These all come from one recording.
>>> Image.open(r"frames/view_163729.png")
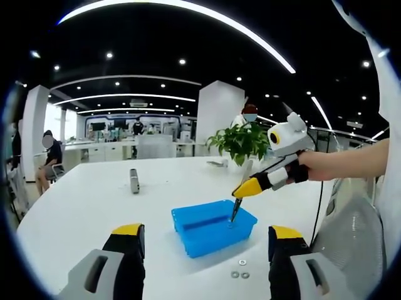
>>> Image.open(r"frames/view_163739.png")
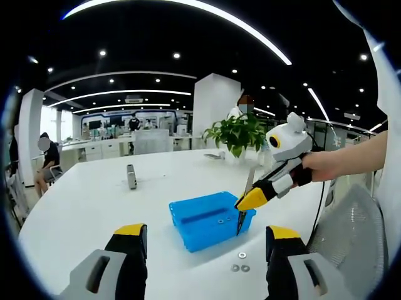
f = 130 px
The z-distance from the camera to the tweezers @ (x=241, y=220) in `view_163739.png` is 20.7 cm.
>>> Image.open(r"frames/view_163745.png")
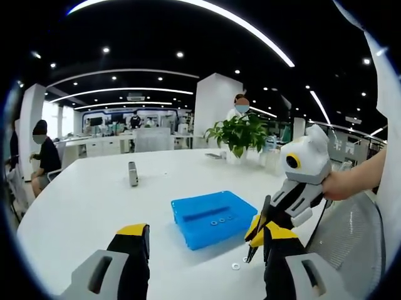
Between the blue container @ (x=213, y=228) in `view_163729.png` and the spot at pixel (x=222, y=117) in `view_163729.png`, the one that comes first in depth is the blue container @ (x=213, y=228) in `view_163729.png`.
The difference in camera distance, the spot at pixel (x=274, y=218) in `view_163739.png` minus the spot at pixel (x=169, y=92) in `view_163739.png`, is -398.2 cm.
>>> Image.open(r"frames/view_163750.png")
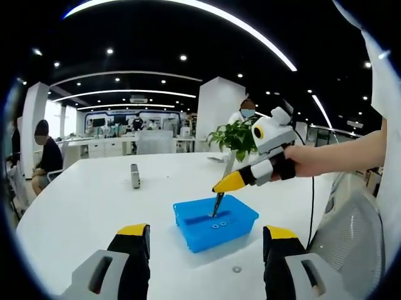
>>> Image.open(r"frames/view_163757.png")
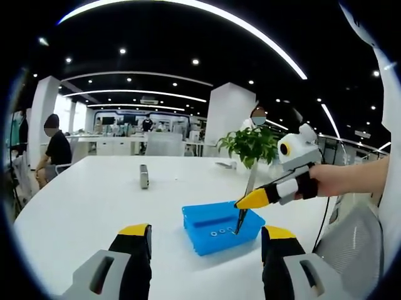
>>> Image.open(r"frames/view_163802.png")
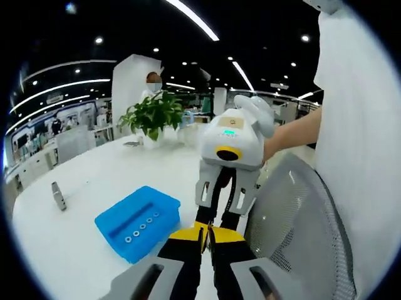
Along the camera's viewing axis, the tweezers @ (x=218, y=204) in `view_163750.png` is 21.5 cm out.
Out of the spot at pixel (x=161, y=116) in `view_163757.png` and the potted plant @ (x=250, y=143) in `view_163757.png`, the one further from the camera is the spot at pixel (x=161, y=116) in `view_163757.png`.
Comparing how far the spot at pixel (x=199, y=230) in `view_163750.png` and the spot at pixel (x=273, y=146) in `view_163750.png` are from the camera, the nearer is the spot at pixel (x=273, y=146) in `view_163750.png`.
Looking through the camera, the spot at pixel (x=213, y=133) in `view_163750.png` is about 86.0 cm away.
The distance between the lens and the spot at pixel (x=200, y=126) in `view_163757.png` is 494.3 cm.
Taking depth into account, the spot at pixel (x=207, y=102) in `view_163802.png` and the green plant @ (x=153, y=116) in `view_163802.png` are 139.1 cm apart.
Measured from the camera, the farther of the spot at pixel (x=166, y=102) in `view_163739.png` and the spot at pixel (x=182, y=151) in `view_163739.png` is the spot at pixel (x=166, y=102) in `view_163739.png`.
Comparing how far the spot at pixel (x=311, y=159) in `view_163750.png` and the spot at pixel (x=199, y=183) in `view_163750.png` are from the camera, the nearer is the spot at pixel (x=311, y=159) in `view_163750.png`.
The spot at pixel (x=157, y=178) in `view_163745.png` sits 54.2 cm from the camera.
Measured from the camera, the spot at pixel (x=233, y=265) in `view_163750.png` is 18.5 cm away.
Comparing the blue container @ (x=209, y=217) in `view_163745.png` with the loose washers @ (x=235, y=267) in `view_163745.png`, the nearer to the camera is the loose washers.
